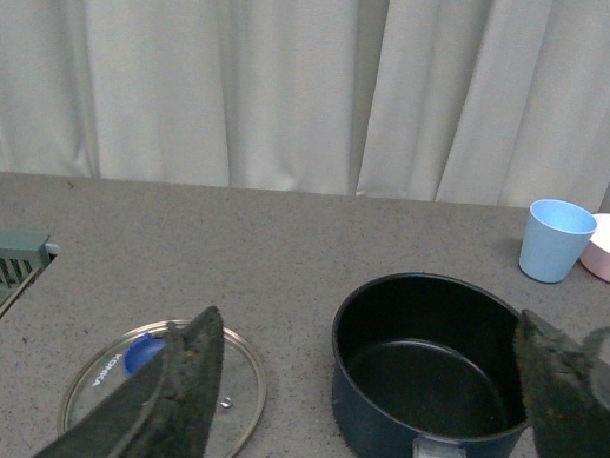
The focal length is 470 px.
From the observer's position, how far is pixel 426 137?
2.240ft

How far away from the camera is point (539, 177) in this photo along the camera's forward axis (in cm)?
70.1

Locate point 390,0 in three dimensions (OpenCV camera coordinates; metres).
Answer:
(0.103, -0.274, 0.563)

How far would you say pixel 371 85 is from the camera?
646 millimetres

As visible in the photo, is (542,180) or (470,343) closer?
(470,343)

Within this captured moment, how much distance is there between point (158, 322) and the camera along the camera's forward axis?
483 mm

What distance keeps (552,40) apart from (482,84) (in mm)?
108

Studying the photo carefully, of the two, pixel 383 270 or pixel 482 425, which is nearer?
pixel 482 425

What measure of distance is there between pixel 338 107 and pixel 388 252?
8.32 inches

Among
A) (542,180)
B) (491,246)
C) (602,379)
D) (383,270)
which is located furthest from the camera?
(542,180)

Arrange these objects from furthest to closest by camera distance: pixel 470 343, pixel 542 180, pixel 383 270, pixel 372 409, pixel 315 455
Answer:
pixel 542 180 → pixel 383 270 → pixel 470 343 → pixel 315 455 → pixel 372 409

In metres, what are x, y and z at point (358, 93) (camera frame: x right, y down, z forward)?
(0.075, -0.188, 0.654)

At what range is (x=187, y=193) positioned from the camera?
0.717m

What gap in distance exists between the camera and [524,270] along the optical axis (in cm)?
57.8

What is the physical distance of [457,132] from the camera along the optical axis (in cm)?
65.4

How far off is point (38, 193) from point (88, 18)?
26.0 centimetres

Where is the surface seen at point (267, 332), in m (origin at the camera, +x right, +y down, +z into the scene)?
(-0.037, 0.105, 0.477)

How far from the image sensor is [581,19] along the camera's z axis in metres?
0.584

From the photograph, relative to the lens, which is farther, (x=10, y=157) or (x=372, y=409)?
(x=10, y=157)

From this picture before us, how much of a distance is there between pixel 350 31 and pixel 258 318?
1.229ft

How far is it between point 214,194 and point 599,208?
611mm

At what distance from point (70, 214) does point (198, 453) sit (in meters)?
0.648

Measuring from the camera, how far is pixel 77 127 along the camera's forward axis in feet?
2.374
